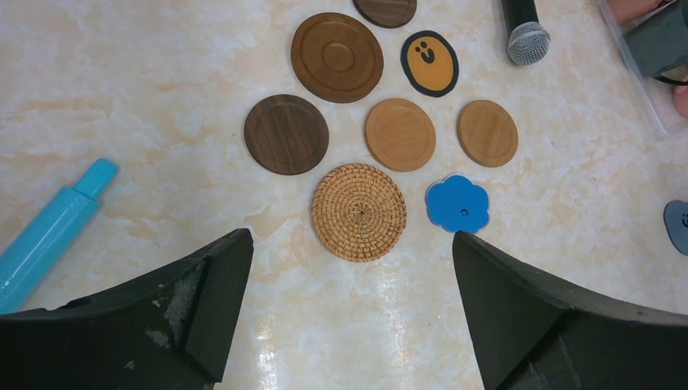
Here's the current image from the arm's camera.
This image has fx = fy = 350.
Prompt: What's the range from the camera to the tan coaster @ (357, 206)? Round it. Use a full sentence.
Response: The z-distance from the camera to the tan coaster @ (357, 206) is 38cm.

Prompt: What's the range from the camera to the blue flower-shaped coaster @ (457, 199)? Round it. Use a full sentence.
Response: The z-distance from the camera to the blue flower-shaped coaster @ (457, 199) is 42cm.

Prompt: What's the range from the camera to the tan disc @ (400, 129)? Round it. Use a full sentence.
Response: The z-distance from the camera to the tan disc @ (400, 129) is 41cm.

